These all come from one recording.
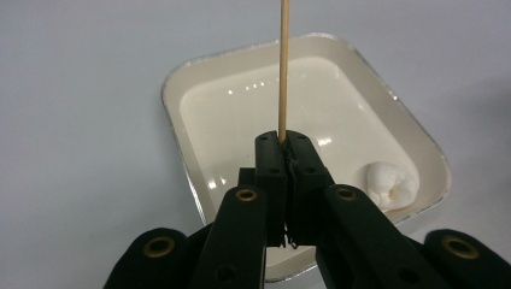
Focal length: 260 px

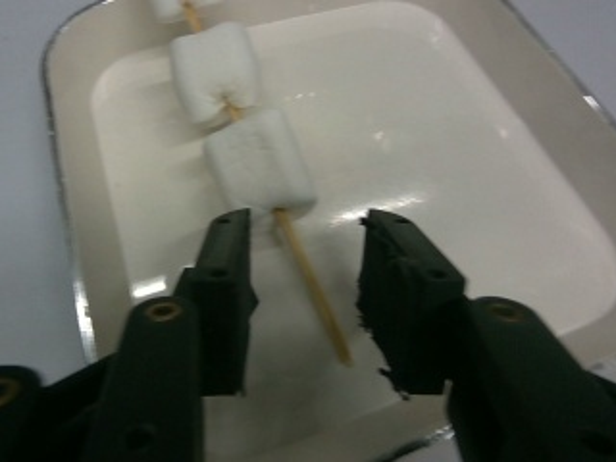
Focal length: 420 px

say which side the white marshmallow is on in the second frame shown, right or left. Left
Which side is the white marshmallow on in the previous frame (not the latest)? Right
